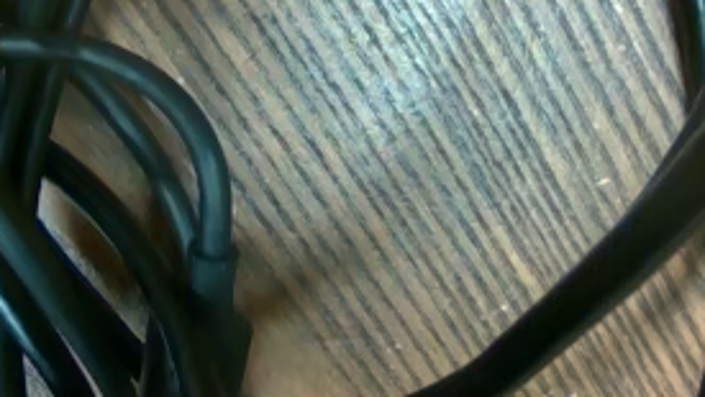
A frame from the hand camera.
Operator: What's the z-distance of pixel (101, 134) from the camera? In inches, please.
Robot: 4.9
Operator: Give me the depth of pixel (144, 147). In inches, please.
Robot: 4.8
Operator: Work out how far pixel (511, 57) is from the camera's viewpoint. In inches, please.
Robot: 5.3
Operator: Depth estimate for pixel (321, 8), please. In inches, please.
Robot: 5.0
Operator: From this vantage point, how far off is pixel (352, 270)? In inches, please.
Robot: 5.5
Operator: Please estimate how far pixel (280, 167) lies from pixel (511, 57). In inches, please.
Robot: 1.6
